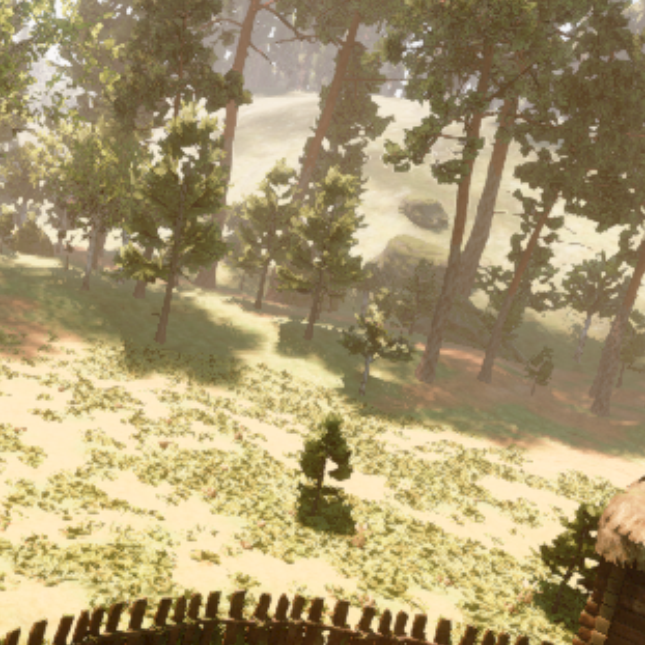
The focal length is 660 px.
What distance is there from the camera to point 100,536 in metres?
17.6

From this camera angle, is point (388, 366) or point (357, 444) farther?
point (388, 366)

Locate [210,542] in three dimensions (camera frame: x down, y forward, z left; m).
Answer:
(6.36, 19.07, 3.35)

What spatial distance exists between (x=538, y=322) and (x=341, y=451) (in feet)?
172

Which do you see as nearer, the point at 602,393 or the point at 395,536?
the point at 395,536

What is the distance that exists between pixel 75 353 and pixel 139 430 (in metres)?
10.8

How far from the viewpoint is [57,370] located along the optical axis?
31956 millimetres

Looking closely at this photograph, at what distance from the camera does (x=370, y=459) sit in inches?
1194

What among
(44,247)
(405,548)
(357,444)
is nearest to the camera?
(405,548)

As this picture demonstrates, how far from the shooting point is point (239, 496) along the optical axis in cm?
2272

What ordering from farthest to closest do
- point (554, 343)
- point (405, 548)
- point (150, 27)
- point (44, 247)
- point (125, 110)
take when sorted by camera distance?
point (554, 343)
point (44, 247)
point (150, 27)
point (125, 110)
point (405, 548)

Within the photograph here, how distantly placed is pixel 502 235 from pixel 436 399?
45235 millimetres

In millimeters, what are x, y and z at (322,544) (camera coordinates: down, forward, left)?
(6813, 20934, 179)

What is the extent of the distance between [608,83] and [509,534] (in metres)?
30.4

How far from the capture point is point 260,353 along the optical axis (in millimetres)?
41617

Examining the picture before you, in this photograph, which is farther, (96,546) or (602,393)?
(602,393)

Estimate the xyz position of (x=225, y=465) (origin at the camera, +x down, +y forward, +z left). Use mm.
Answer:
(5410, 24963, 3828)

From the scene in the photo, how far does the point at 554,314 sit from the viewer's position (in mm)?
72869

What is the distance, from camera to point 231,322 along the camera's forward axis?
45.6 meters

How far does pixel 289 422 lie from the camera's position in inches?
1303

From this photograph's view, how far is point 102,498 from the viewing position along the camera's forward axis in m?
19.8

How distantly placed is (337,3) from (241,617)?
48621mm

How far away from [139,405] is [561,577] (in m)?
17.6
